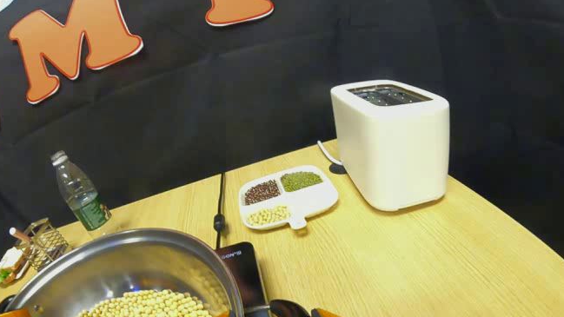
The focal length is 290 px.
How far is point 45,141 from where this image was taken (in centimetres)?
56.7

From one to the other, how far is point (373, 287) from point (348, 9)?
2.218ft

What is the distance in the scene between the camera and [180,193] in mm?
597

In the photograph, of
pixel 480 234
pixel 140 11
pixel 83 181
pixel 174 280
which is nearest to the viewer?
pixel 174 280

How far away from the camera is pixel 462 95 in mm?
688

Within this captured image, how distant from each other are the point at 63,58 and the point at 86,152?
0.989ft

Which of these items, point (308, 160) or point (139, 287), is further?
point (308, 160)

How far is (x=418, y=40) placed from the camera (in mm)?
640

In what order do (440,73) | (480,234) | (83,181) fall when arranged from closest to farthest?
(480,234) → (83,181) → (440,73)

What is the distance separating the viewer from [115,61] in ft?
1.782

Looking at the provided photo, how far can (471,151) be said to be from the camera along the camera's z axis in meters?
0.739

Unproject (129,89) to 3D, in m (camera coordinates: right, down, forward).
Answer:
(-0.357, -0.201, 0.580)

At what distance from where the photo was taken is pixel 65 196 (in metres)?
0.386

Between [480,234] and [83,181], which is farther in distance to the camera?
[83,181]

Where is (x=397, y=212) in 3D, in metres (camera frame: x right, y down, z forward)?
(0.157, 0.078, 0.349)

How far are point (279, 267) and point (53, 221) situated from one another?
823 mm

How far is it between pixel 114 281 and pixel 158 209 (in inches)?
13.94

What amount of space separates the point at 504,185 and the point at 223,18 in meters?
0.923

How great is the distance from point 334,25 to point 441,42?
339 millimetres

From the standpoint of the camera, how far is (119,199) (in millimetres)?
684

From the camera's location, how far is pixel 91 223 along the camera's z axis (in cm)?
41.0

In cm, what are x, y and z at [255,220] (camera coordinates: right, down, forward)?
(-3.9, 10.4, 40.5)

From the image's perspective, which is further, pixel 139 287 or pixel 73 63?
pixel 73 63
